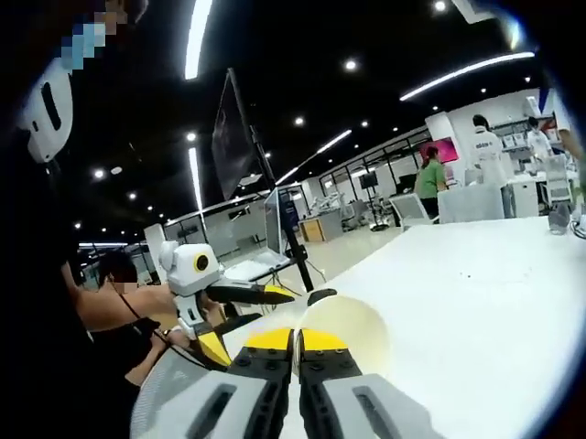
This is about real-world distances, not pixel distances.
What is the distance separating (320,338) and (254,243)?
5.764 m

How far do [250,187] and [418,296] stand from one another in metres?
5.616

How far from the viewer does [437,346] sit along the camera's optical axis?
24.0 cm

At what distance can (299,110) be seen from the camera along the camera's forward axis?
3012 millimetres

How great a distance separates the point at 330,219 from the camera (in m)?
5.198

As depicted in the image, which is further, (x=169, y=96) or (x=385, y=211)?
(x=385, y=211)

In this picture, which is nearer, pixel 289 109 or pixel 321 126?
pixel 289 109

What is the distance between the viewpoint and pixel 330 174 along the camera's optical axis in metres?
5.778

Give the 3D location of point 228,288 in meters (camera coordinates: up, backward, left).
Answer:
(-0.083, -0.285, 0.103)

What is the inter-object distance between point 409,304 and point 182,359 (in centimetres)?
53.1

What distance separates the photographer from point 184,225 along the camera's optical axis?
18.227 feet

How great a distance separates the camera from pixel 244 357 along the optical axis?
0.070m

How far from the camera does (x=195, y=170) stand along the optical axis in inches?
135.04

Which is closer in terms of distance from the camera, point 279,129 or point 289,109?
point 289,109

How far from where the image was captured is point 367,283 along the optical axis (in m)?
0.618

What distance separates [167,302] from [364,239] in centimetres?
437.9

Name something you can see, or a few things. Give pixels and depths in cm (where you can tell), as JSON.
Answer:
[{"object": "monitor", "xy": [275, 219]}, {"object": "held cup", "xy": [352, 329], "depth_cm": 12.6}]

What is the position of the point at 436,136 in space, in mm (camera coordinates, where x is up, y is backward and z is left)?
(2537, -3411, -3632)
